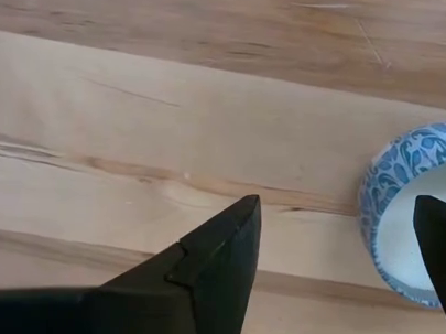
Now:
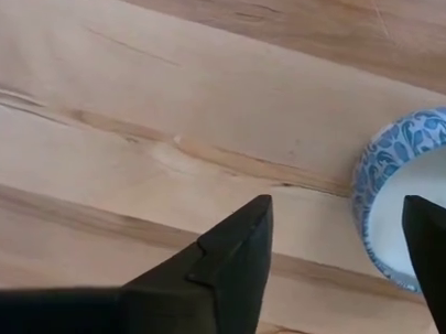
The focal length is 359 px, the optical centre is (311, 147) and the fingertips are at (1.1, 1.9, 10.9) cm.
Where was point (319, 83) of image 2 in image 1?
[317, 110]
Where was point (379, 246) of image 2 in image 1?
[390, 264]
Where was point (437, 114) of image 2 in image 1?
[433, 131]
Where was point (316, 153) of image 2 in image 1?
[321, 177]
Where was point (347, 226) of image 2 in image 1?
[357, 245]
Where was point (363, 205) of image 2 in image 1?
[369, 227]
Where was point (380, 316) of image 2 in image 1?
[398, 329]
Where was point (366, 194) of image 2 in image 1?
[371, 216]
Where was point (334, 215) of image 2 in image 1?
[343, 235]
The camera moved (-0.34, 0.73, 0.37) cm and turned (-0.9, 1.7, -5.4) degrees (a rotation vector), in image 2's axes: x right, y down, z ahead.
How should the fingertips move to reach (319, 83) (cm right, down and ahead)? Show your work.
Same point in image 1: (317, 110)
Lens distortion: small
Corrected for the turn = (317, 110) rotated by (0.9, -1.7, 5.4) degrees = (310, 105)
Disparity in y = 105 - 83 = 22 px
Pixels from centre = 105 - 147 = -42 px
Depth = (focal length * move down - pixels from centre * move ahead) / disparity = (359 * 0.73 - (-42) * 0.37) / 22 = (262.07 - (-15.54)) / 22 = 277.61 / 22 = 12.6 cm
Right of the camera = (x - centre x) * depth / focal length = (319 - 311) * 12.6 / 359 = 0.3 cm
Down from the camera = (y - centre y) * depth / focal length = (83 - 147) * 12.6 / 359 = -2.2 cm
Offset = (right, down, depth) - fingertips = (0.3, -2.2, 12.6) - (1.1, 1.9, 10.9) = (-0.8, -4.1, 1.7) cm
Would the fingertips close on that exact spot? no
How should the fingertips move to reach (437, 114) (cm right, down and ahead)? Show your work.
Same point in image 1: (433, 131)
Lens distortion: small
Corrected for the turn = (433, 131) rotated by (0.9, -1.7, 5.4) degrees = (423, 136)
Disparity in y = 136 - 114 = 22 px
Pixels from centre = 136 - 147 = -11 px
Depth = (focal length * move down - pixels from centre * move ahead) / disparity = (359 * 0.73 - (-11) * 0.37) / 22 = (262.07 - (-4.07)) / 22 = 266.14 / 22 = 12.1 cm
Right of the camera = (x - centre x) * depth / focal length = (437 - 311) * 12.1 / 359 = 4.2 cm
Down from the camera = (y - centre y) * depth / focal length = (114 - 147) * 12.1 / 359 = -1.1 cm
Offset = (right, down, depth) - fingertips = (4.2, -1.1, 12.1) - (1.1, 1.9, 10.9) = (3.1, -3.0, 1.2) cm
Would the fingertips close on that exact spot? no
